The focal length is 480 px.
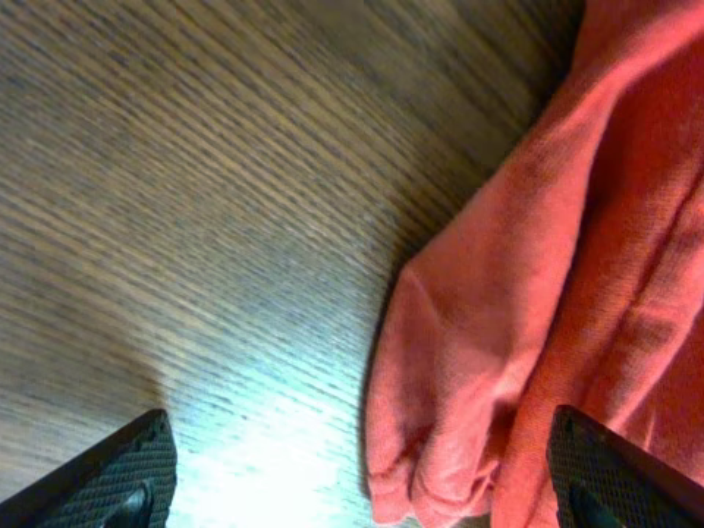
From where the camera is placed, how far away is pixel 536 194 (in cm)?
8.7

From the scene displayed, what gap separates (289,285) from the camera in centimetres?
10.1

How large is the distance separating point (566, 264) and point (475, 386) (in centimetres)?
3.1

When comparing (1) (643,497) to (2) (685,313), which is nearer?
(1) (643,497)

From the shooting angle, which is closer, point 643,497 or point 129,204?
point 643,497

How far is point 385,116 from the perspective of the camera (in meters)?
0.096

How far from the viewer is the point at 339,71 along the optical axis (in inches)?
3.52

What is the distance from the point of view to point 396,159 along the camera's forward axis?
0.328 ft

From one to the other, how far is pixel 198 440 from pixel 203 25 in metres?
0.083

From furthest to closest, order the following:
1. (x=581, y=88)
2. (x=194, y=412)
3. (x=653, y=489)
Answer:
1. (x=194, y=412)
2. (x=581, y=88)
3. (x=653, y=489)

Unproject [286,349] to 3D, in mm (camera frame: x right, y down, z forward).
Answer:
(-14, 19, 106)

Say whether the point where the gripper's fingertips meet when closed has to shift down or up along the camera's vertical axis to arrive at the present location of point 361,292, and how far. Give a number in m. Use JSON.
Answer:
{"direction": "up", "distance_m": 0.028}

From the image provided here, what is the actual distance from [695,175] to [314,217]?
0.070 meters

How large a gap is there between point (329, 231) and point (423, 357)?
1.41 inches

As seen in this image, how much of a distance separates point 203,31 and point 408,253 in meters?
0.060

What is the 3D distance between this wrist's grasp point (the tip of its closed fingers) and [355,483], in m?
0.042

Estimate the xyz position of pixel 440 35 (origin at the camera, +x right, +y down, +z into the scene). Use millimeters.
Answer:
(18, -46, 94)

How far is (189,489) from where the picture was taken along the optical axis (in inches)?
4.30

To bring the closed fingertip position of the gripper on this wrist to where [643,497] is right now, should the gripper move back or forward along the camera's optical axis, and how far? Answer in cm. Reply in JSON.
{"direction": "back", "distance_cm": 3.2}

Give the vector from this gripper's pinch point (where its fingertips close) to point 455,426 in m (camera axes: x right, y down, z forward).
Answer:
(0.021, 0.001, 0.008)

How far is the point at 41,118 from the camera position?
0.247ft

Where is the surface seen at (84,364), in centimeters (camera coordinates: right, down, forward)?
(-5.1, 1.9, 9.1)

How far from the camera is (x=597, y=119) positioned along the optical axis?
83mm

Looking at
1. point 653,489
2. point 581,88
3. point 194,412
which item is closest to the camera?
point 653,489

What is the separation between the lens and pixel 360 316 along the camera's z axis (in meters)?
0.110

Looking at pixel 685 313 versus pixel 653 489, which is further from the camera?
pixel 685 313
